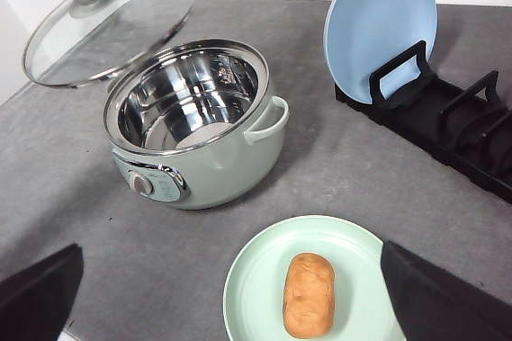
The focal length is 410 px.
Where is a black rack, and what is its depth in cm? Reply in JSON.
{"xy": [466, 133], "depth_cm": 53.4}
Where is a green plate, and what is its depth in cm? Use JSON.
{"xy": [251, 303], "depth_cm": 46.8}
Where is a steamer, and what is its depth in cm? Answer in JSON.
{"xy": [193, 123], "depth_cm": 67.4}
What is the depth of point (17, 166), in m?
0.761
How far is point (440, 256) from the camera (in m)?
0.461
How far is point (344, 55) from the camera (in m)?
0.589
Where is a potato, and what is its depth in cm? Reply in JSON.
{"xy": [309, 296], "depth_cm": 41.0}
